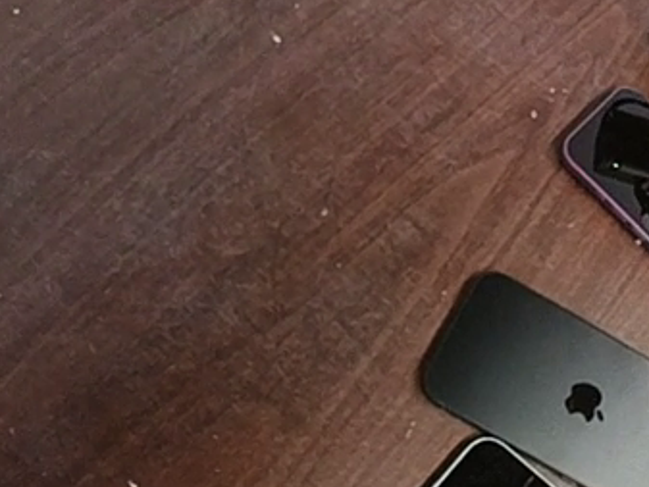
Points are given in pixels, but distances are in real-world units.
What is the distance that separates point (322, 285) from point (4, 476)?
18.3 centimetres

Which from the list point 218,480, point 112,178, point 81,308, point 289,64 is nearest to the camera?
point 218,480

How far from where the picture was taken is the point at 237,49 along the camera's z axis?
1.180 ft

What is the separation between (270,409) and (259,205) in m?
0.101

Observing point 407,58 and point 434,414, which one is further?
point 407,58

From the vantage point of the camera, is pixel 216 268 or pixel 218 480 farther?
pixel 216 268

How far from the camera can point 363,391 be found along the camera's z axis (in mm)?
290

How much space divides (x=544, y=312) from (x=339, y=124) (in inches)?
5.63

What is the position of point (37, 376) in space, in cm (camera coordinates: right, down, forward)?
(-14.1, 6.4, 29.3)

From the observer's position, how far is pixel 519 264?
0.312m

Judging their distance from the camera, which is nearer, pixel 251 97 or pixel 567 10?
pixel 251 97

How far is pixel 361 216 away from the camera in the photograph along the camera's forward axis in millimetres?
321

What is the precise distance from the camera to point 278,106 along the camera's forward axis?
0.345 metres

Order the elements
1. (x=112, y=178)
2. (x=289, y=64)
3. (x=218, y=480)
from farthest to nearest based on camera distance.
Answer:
(x=289, y=64) > (x=112, y=178) > (x=218, y=480)

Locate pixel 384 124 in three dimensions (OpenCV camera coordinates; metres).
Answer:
(0.032, -0.063, 0.340)

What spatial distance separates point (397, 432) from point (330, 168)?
13.6cm

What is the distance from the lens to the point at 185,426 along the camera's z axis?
0.936 feet

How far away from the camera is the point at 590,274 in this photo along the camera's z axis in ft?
1.015

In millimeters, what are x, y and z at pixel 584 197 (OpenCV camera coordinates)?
(137, -25, 324)

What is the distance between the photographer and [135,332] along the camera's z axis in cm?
30.1

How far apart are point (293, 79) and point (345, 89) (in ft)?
0.096

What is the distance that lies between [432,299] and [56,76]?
0.251 meters

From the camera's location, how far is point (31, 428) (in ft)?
0.932
